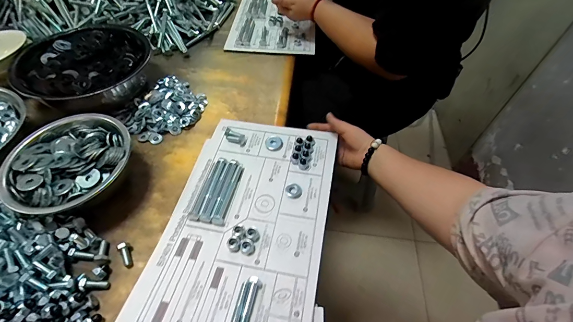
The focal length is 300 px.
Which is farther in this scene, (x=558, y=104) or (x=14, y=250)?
(x=558, y=104)

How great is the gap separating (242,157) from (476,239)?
1.159 ft

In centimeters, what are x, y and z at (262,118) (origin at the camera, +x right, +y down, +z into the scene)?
(-4.7, -8.5, 58.9)

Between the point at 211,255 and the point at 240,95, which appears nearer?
the point at 211,255

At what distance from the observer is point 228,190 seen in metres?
0.466

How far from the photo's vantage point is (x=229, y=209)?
44.8 centimetres

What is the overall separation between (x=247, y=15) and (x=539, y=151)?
3.535ft

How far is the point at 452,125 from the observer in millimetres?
1480

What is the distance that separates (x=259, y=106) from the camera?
0.612 metres

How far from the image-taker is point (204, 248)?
41.1 centimetres

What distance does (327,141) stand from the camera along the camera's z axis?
535 mm

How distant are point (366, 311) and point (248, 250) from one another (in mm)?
802

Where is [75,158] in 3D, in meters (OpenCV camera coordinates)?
(-0.310, -0.003, 0.435)

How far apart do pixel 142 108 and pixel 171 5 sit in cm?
36.6

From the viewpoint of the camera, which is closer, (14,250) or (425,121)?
(14,250)

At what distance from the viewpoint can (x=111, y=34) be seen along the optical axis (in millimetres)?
646

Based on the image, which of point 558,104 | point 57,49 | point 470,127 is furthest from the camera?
point 470,127

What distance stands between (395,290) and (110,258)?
0.942 metres

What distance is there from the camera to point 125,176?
48.9cm

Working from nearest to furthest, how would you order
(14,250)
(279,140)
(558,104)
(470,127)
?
(14,250) < (279,140) < (558,104) < (470,127)

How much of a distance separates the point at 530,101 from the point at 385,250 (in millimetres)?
714

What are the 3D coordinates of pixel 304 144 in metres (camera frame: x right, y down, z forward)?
(0.031, -0.030, 0.517)

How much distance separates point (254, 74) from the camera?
68.6 centimetres
